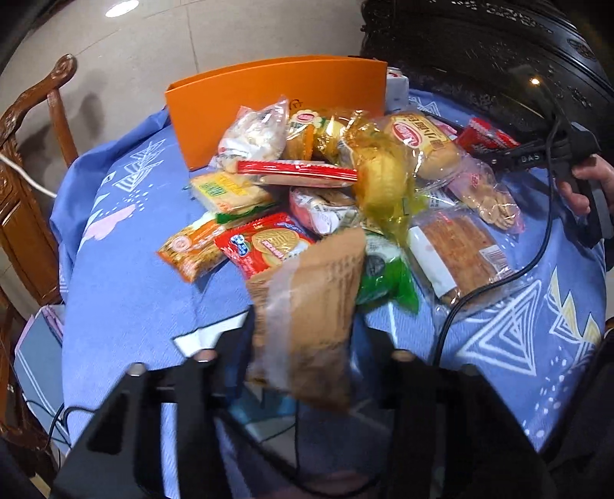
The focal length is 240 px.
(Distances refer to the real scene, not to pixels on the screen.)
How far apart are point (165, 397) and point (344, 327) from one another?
7.8 cm

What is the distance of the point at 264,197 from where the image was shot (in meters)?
0.185

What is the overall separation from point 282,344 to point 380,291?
0.198 ft

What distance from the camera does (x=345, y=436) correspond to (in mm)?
95

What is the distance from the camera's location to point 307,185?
0.152 metres

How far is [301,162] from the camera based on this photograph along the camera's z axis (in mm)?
147

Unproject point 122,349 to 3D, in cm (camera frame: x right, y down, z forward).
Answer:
(-13.6, 7.3, 12.8)

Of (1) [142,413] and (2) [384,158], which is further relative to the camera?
(2) [384,158]

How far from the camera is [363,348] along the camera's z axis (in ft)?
0.293

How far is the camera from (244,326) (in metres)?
0.096

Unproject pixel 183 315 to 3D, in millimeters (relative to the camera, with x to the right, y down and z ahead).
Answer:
(-85, 44, 148)

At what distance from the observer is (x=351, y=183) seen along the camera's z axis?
14.1cm

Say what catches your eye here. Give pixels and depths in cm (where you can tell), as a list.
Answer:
- brown snack packet (311,318): 9.4 cm
- clear-wrapped pastry (456,250)
- blue-clothed table (126,290): 16.2 cm
- black cable (498,285)

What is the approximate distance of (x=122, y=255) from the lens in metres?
0.189

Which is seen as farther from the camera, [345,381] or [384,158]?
[384,158]

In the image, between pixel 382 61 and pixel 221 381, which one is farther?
pixel 382 61

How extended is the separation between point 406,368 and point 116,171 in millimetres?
528

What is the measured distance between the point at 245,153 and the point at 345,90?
0.212 m
